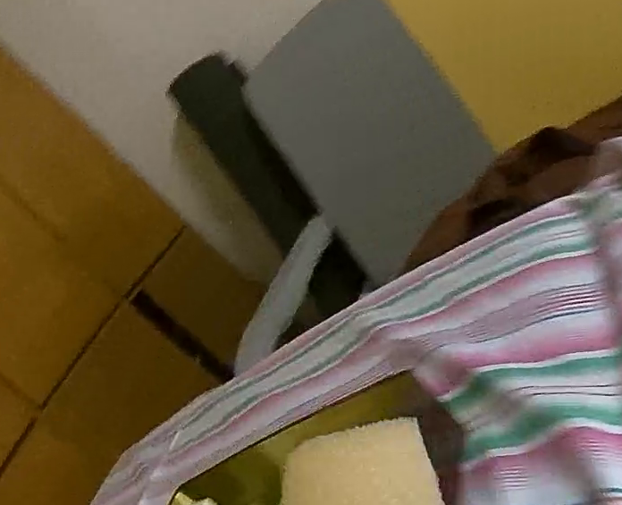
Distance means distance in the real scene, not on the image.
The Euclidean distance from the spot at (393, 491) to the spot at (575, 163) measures 62.7 cm.
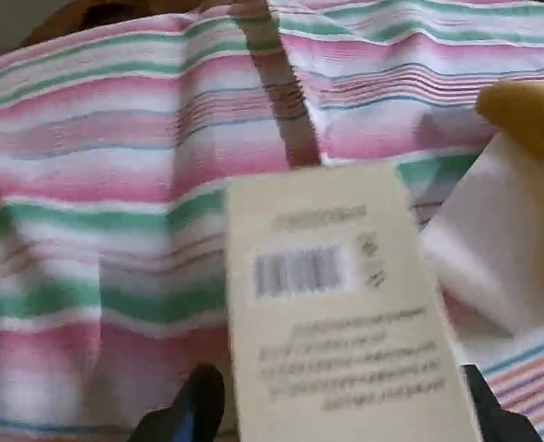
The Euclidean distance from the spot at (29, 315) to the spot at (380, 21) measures 28.6 cm.
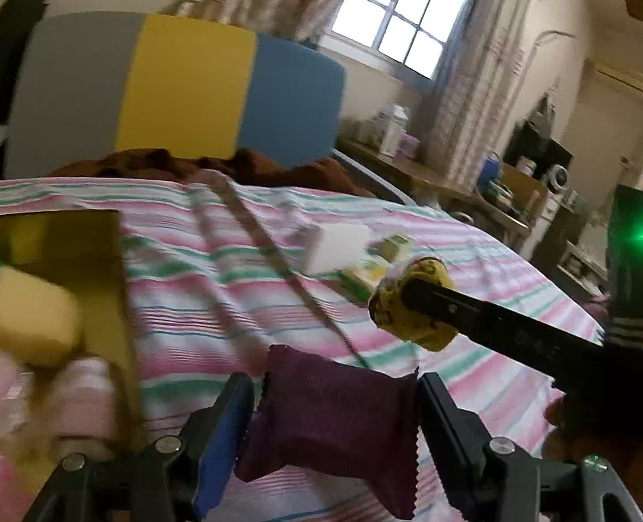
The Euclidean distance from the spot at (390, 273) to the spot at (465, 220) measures 114.5 cm.
